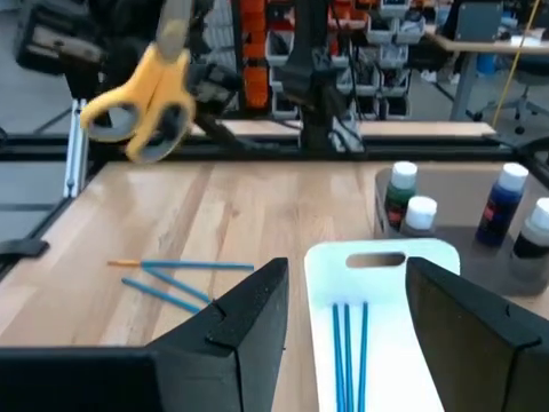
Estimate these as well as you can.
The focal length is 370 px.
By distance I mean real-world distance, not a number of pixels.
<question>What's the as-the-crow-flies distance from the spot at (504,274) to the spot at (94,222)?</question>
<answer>I get 0.501 m.</answer>
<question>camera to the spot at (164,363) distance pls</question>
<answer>Its depth is about 0.037 m.</answer>
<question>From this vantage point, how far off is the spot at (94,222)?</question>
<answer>Maybe 0.514 m.</answer>
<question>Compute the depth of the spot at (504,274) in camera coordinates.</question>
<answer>Roughly 0.351 m.</answer>
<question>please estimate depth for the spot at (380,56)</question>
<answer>Estimated at 2.042 m.</answer>
